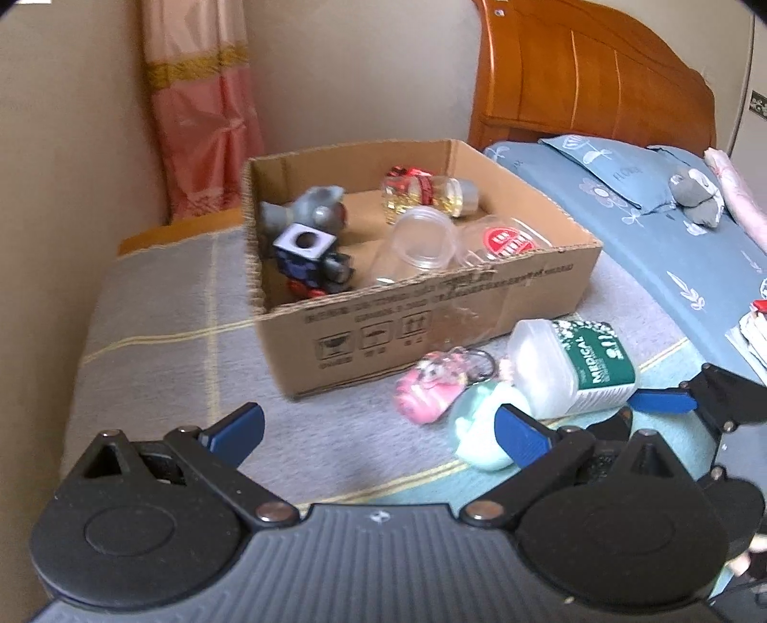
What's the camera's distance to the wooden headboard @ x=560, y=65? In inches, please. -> I'd estimate 33.1 in.
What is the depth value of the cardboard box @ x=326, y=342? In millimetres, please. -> 194 mm or so.
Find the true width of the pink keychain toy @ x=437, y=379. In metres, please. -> 0.032 m or so.
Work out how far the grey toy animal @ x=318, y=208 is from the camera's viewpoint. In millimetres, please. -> Estimated at 273 mm.
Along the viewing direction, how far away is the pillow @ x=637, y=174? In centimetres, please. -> 76.8 cm from the camera.
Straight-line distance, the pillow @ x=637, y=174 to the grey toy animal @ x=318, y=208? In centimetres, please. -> roughly 99.5 cm
